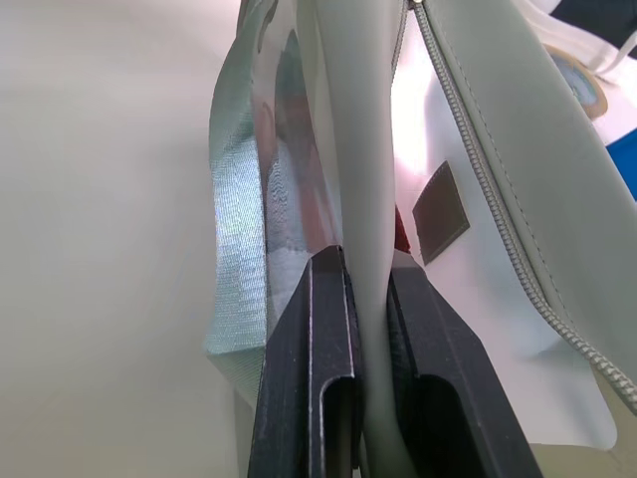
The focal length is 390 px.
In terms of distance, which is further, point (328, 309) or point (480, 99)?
point (480, 99)

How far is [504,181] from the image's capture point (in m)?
0.092

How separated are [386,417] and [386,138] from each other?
1.90 inches

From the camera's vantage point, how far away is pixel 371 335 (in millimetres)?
67

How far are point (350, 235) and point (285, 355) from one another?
25 mm

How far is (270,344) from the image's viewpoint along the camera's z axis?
63 mm

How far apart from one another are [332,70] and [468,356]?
5.6 cm

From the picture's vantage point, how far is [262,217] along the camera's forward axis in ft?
0.387

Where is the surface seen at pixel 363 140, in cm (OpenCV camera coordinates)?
(0.9, -1.8, 7.2)

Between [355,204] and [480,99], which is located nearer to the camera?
[355,204]

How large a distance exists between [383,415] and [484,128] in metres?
0.072

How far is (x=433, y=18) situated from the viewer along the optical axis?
10.5cm

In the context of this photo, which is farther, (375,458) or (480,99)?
(480,99)

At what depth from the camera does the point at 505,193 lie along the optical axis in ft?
0.300

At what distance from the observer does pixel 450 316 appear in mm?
65

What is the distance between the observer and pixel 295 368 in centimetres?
5.8

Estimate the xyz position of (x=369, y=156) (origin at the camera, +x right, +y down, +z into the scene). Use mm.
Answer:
(10, -15, 71)

